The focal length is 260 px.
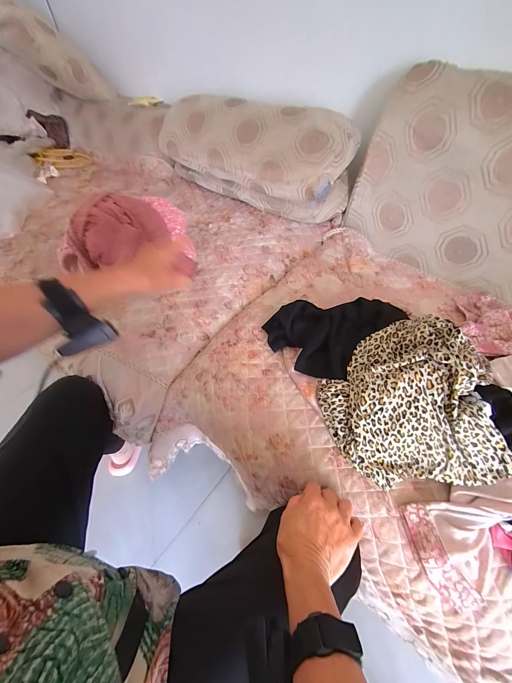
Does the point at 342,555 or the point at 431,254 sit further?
the point at 431,254

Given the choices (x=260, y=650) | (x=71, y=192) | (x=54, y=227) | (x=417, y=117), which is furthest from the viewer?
(x=71, y=192)

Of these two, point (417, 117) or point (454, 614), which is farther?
point (417, 117)

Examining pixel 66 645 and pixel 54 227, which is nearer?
pixel 66 645

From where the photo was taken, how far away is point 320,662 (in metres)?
0.192

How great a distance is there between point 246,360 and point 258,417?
0.415 feet

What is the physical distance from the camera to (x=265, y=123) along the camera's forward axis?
2.492 ft

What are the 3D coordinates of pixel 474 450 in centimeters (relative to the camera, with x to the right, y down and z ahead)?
(31.5, 15.8, 34.9)

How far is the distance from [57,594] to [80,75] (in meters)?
1.745

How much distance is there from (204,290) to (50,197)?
754 mm

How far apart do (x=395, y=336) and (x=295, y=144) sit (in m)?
0.611

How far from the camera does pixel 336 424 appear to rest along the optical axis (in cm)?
41.1

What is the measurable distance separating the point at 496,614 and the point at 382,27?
4.539 ft

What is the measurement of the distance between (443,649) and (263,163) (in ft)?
3.549

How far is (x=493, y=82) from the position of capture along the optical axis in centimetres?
56.4

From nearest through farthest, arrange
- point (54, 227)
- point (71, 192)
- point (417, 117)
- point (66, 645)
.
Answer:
point (66, 645) → point (417, 117) → point (54, 227) → point (71, 192)

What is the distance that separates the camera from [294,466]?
413 mm

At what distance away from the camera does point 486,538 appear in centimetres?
32.5

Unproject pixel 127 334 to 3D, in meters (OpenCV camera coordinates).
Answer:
(-0.281, -0.011, 0.580)

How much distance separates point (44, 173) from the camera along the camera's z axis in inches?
44.06

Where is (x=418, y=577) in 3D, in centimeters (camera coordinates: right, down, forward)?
(23.0, 33.4, 33.9)

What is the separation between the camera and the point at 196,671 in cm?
24.7

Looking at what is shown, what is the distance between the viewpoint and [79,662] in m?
0.169
